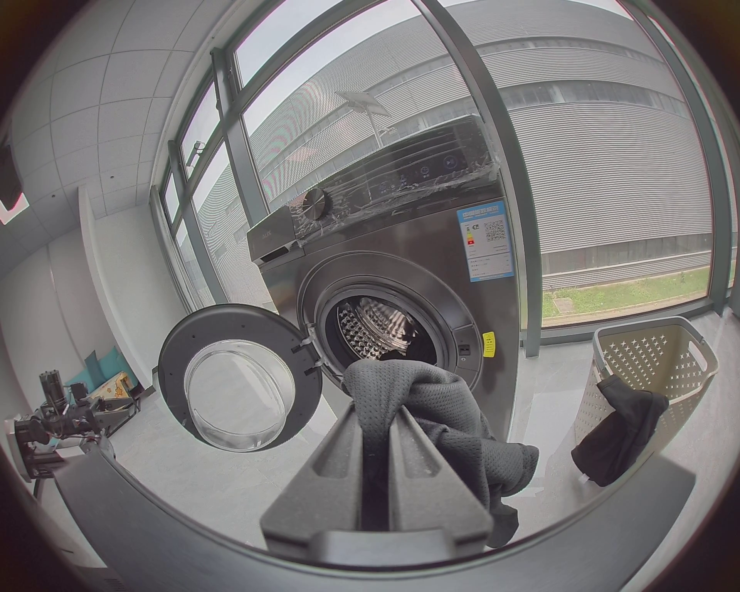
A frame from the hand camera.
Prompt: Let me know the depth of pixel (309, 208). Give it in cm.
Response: From the lens, pixel (309, 208) is about 34.0cm away.

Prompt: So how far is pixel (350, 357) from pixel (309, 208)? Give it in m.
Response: The Euclidean distance from pixel (350, 357) to pixel (309, 208) measures 0.414m.

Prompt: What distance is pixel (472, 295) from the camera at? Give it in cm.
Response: The camera sees pixel (472, 295) at a depth of 29.2cm.

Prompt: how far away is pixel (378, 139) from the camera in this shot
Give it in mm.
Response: Pixel (378, 139) has a depth from the camera of 815mm.

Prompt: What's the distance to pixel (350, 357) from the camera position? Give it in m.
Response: Pixel (350, 357) is at a depth of 0.570m.

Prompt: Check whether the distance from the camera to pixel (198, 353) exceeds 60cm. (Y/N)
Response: N

